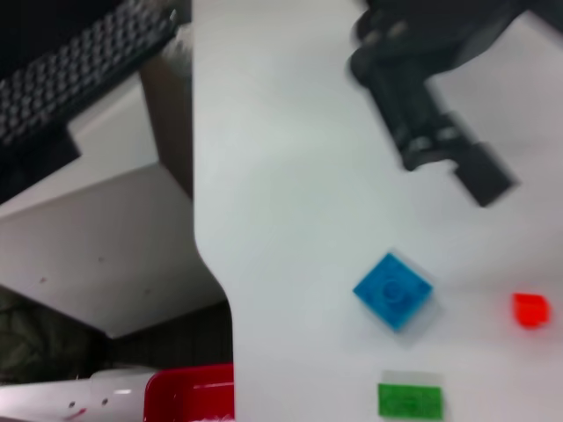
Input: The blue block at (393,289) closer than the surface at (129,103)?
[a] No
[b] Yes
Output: [b] Yes
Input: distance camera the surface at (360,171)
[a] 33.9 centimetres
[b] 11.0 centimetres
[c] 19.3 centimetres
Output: [a] 33.9 centimetres
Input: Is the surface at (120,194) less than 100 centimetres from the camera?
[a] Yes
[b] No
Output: [a] Yes
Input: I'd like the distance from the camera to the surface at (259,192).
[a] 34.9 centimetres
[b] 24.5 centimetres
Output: [a] 34.9 centimetres
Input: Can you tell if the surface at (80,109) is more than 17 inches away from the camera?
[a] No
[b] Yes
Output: [b] Yes
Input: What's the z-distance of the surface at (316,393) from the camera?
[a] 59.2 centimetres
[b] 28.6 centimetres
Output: [b] 28.6 centimetres
